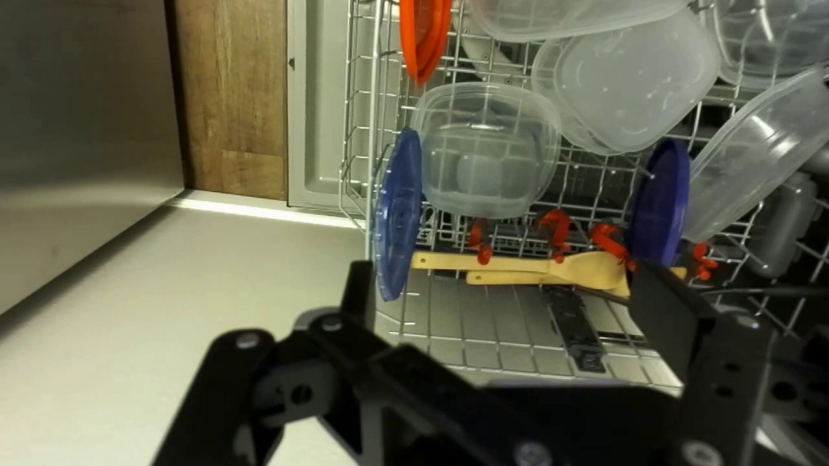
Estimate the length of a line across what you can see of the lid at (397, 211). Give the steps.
Real size ~ 18.2 cm
Edge pixels: (390, 300), (404, 128)
Size in pixels = sqrt((404 - 390)**2 + (300 - 128)**2) = 173 px
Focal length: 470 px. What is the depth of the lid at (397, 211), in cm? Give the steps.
Distance from the camera = focal length * real size / size in pixels = 470 * 18.2 / 173 = 49.4 cm
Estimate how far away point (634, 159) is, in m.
0.616
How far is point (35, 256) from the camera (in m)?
0.684
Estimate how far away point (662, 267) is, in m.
0.149
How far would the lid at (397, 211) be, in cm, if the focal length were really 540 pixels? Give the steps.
Distance from the camera = focal length * real size / size in pixels = 540 * 18.2 / 173 = 56.8 cm
